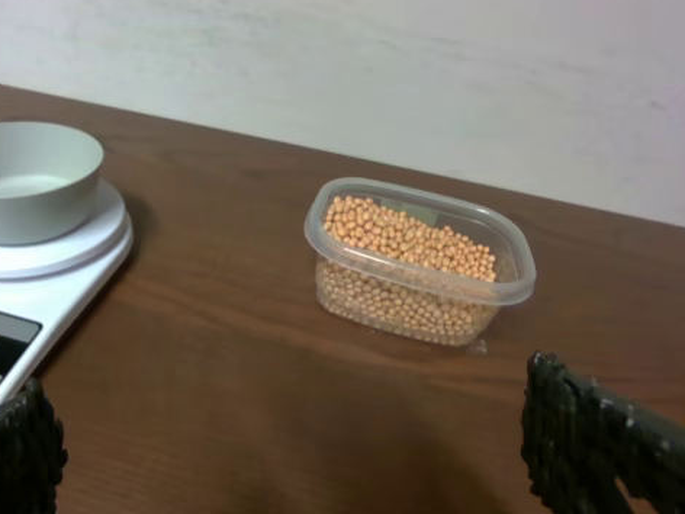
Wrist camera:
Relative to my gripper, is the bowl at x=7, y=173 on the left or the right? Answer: left
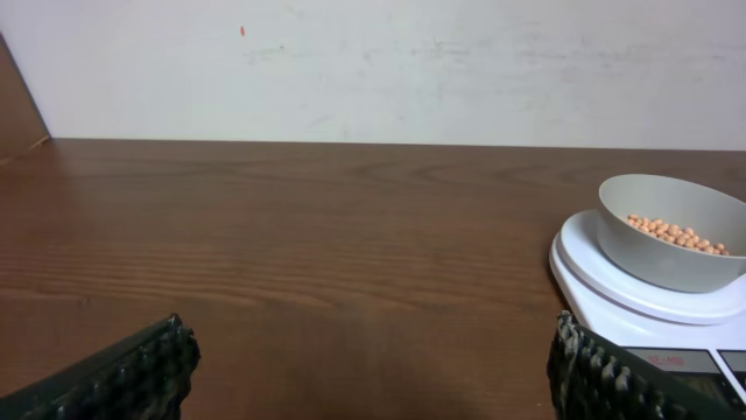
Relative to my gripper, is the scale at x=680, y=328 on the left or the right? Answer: right
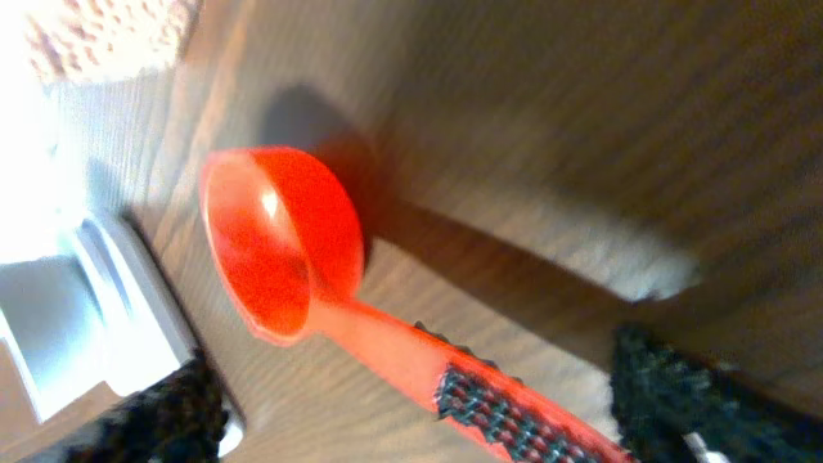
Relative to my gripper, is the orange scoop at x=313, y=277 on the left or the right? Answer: left
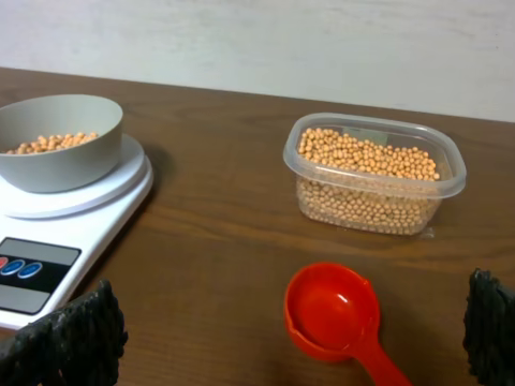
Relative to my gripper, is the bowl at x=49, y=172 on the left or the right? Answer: left
